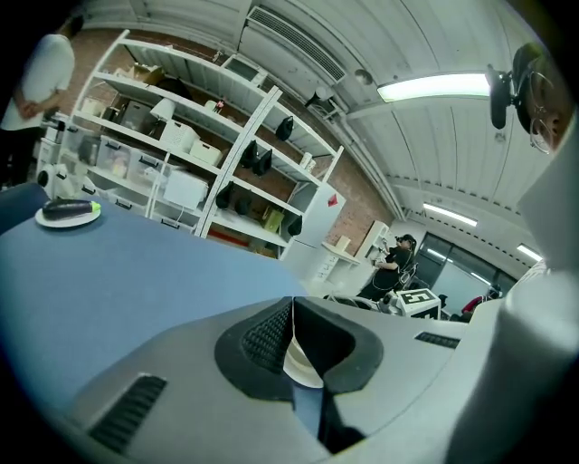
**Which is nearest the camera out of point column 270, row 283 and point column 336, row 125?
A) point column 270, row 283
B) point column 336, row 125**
A

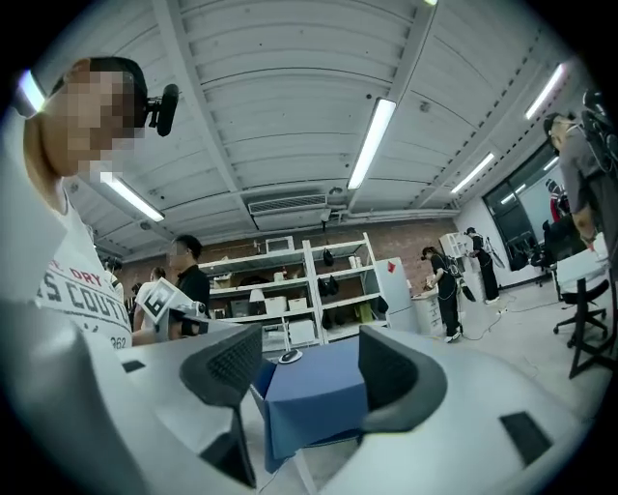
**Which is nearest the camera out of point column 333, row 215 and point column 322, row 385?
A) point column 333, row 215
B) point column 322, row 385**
B

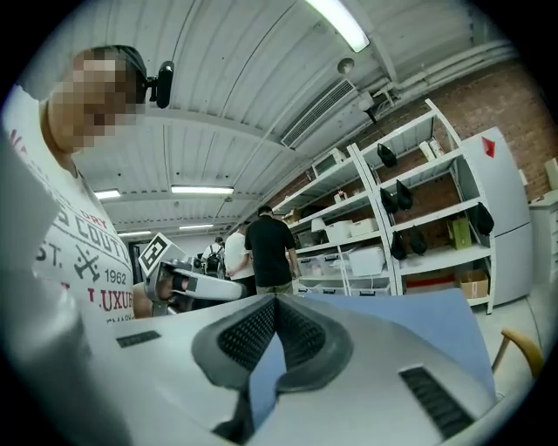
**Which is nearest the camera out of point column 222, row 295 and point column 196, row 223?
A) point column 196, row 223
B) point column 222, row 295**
B

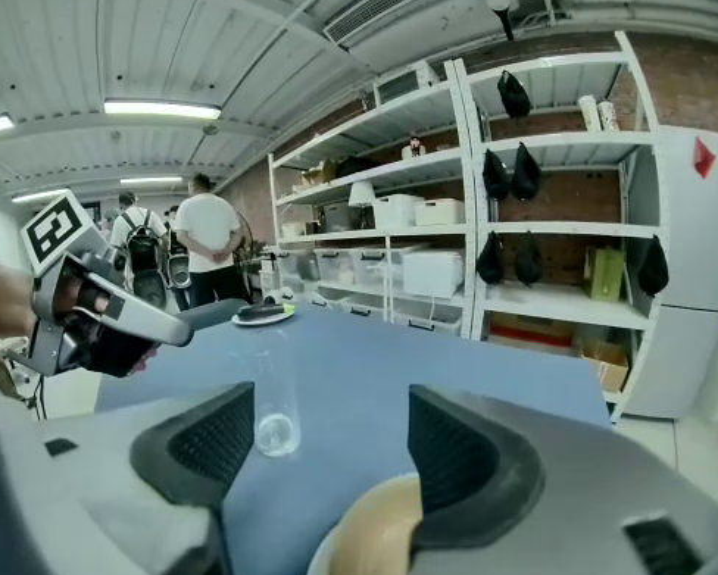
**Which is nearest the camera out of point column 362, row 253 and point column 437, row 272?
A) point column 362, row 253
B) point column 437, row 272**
B

